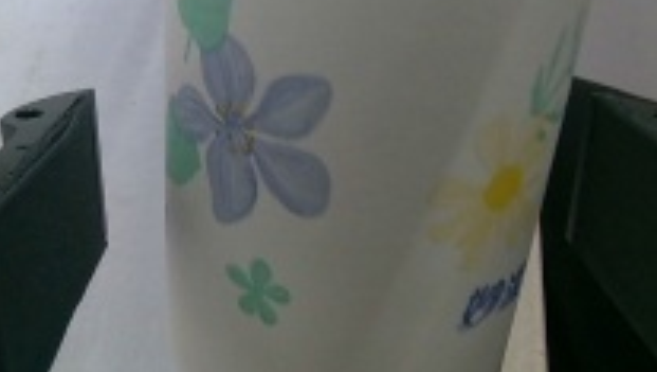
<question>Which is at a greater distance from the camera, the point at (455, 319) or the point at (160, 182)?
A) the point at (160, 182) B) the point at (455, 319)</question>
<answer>A</answer>
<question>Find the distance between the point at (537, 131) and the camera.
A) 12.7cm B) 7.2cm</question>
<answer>B</answer>
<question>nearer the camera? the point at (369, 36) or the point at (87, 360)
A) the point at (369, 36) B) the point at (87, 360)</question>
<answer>A</answer>
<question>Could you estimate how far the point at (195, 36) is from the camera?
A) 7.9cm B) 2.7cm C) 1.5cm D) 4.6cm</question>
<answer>A</answer>
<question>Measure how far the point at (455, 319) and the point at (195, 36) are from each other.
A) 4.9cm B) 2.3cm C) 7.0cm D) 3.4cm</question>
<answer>A</answer>
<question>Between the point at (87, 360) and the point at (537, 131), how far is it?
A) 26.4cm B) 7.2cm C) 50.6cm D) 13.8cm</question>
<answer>D</answer>
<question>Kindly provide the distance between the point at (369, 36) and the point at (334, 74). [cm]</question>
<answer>0.5cm</answer>
